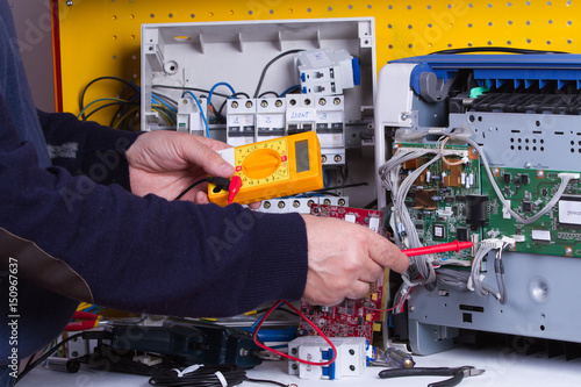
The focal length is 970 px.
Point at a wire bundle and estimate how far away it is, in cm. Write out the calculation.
Pixel: (202, 377)
Edge pixels: (149, 380), (245, 373)
Apparent size = sqrt((245 - 149)^2 + (380 - 373)^2) = 96 px
Real size: about 10.5 cm
Depth = focal length * real size / apparent size = 970 * 10.5 / 96 = 106.1 cm
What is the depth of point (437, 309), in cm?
117.9
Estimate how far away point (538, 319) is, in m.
1.11
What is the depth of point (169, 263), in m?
0.89
